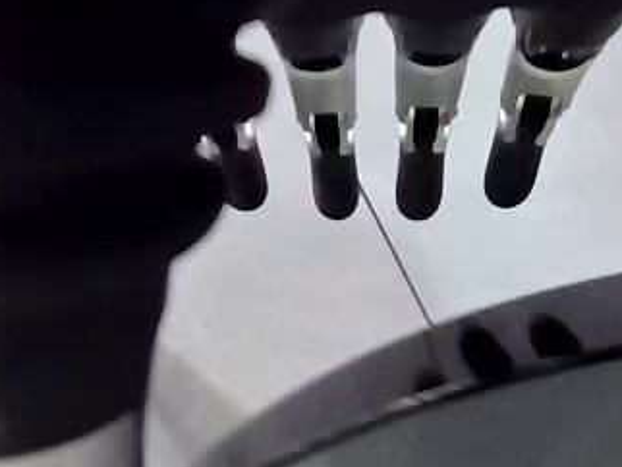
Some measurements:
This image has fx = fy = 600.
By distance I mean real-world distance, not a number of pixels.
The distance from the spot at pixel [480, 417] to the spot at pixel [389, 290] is 61.1 centimeters.
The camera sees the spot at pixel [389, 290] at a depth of 70.5 centimeters.
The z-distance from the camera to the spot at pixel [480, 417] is 9.8 centimeters.
